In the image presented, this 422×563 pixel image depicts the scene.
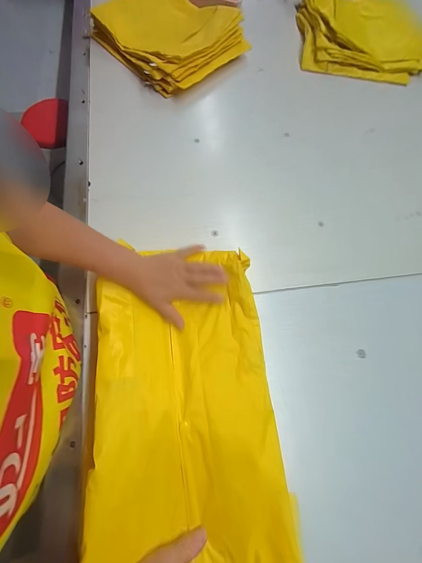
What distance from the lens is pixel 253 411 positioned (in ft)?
1.323

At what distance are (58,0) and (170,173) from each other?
2243mm

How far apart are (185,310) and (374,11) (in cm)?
112.1

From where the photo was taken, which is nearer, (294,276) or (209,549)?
(209,549)

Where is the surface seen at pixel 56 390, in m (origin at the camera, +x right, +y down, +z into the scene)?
(-0.172, 0.115, 0.293)

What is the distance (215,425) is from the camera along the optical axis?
0.399m

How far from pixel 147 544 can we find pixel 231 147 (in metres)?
0.662

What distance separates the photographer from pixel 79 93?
0.532 metres

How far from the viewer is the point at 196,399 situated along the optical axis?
40.3 centimetres

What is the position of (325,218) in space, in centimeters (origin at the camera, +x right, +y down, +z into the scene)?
(23.2, -14.0, 57.0)

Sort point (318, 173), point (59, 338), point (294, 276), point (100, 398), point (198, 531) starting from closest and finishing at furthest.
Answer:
point (59, 338)
point (100, 398)
point (198, 531)
point (294, 276)
point (318, 173)

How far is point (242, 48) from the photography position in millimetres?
628

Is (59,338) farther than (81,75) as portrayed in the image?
No

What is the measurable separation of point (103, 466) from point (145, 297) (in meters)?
0.204

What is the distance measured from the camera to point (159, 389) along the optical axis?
38.9 centimetres

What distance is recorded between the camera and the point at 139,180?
21.74 inches

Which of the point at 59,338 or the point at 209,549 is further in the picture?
the point at 209,549

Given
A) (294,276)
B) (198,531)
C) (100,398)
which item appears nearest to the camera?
(100,398)

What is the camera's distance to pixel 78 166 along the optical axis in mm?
503

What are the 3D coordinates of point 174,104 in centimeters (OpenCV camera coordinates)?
(-9.1, -43.7, 57.2)

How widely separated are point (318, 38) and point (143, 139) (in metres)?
0.589

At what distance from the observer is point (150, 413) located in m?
0.375

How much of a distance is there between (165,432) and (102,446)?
8.1 cm
